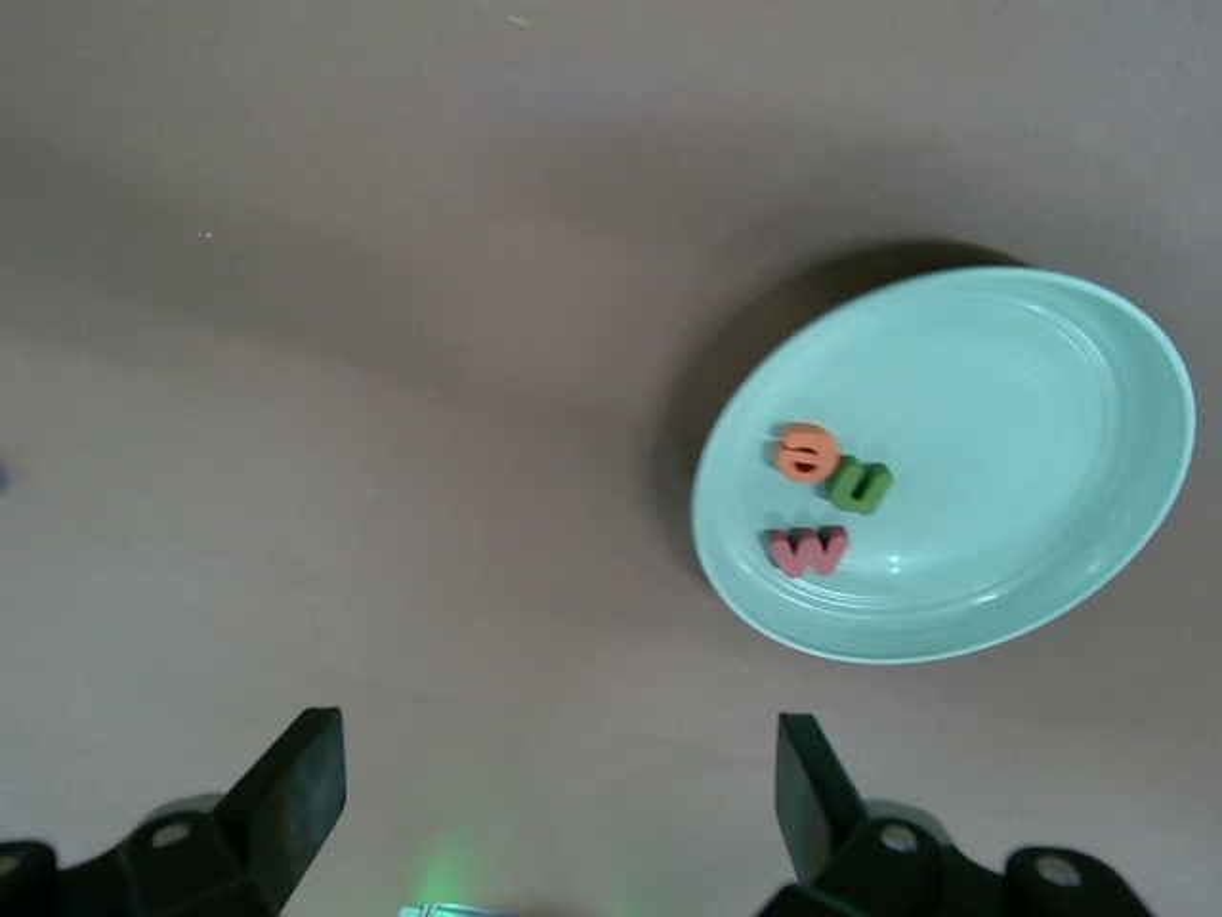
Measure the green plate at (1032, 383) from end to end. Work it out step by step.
Actual span ≈ 19.7 cm
Opposite edges: (711, 581), (1175, 348)
Span in the image = sqrt((1175 - 711)^2 + (581 - 348)^2) = 519 px
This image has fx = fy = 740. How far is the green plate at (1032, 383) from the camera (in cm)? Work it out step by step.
Distance = focal length * actual span / span in the image = 740 * 19.7 / 519 = 28.1 cm
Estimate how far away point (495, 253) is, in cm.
27.3
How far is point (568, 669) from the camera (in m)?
0.40
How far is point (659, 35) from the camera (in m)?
0.23
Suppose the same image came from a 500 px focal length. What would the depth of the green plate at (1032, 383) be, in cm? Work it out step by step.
Distance = focal length * actual span / span in the image = 500 * 19.7 / 519 = 19.0 cm
